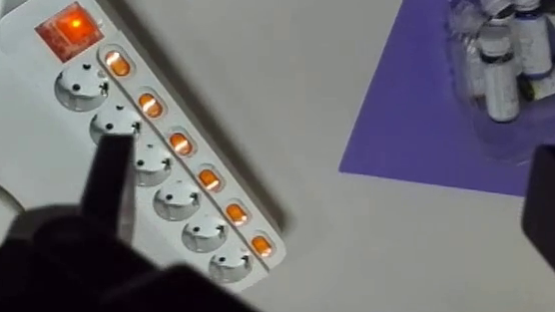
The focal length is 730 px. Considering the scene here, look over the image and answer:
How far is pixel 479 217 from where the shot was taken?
0.726m

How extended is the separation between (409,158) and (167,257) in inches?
9.02

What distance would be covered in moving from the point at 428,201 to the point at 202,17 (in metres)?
0.288

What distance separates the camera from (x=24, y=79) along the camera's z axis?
495 millimetres

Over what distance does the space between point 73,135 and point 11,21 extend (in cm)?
12.6

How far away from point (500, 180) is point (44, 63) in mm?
429

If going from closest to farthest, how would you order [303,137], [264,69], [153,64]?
[153,64] → [264,69] → [303,137]

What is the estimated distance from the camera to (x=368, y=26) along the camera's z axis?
582mm

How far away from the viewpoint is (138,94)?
20.76 inches

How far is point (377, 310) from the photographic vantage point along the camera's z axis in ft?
2.511

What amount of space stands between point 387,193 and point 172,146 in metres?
0.222

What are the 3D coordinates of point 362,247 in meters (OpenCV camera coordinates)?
(0.078, 0.085, 0.714)

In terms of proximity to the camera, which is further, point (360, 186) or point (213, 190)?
point (360, 186)

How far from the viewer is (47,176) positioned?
58.7 cm

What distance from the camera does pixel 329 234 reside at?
0.694 meters

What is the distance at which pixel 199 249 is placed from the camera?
24.56 inches

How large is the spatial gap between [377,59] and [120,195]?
491 millimetres

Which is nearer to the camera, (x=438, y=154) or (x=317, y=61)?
(x=317, y=61)

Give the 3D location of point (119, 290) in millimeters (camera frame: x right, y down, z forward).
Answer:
(-21, 17, 95)

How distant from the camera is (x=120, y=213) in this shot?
0.129 meters

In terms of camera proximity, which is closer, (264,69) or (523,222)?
(523,222)

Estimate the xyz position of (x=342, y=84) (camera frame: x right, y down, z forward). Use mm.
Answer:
(53, -60, 606)

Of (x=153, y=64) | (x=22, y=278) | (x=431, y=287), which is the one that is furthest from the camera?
(x=431, y=287)
